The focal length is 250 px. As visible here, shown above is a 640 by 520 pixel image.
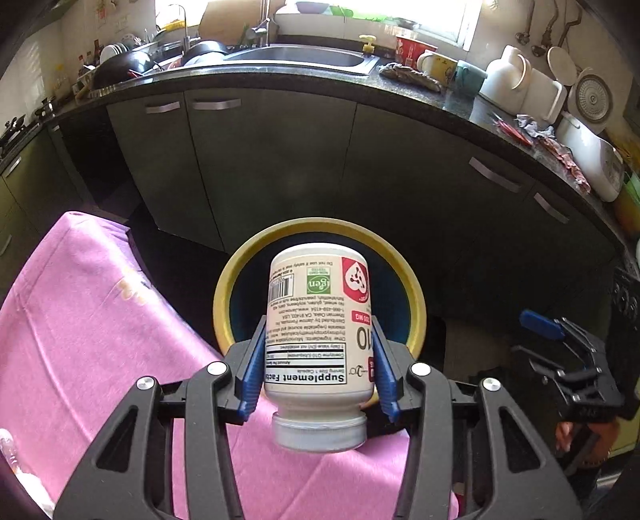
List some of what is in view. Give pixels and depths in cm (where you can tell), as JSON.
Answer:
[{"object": "white supplement bottle", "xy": [318, 332], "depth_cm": 7.9}, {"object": "yellow-rimmed bin", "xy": [320, 228], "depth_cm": 31.6}, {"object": "pink-clothed table", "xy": [100, 320]}]

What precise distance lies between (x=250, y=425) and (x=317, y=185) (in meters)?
0.506

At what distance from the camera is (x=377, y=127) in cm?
39.5

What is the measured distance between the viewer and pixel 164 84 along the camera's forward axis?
1.280ft

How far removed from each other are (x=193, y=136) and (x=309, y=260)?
2.021 feet

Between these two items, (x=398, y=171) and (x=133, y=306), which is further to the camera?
(x=398, y=171)

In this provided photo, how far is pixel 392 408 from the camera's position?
63 mm

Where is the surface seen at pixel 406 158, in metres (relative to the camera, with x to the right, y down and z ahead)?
(0.172, -0.202, 0.427)

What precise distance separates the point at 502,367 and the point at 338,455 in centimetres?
109.9

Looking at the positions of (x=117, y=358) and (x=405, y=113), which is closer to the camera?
(x=117, y=358)

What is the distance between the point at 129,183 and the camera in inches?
41.02

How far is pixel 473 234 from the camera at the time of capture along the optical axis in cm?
51.6

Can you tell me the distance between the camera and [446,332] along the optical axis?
89.1 cm

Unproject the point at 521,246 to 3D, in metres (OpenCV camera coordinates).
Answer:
(0.530, -0.041, 0.480)

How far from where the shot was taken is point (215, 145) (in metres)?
0.526

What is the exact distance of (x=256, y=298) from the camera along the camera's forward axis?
307mm

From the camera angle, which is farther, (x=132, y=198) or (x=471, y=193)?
(x=132, y=198)

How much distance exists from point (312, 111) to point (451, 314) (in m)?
0.837
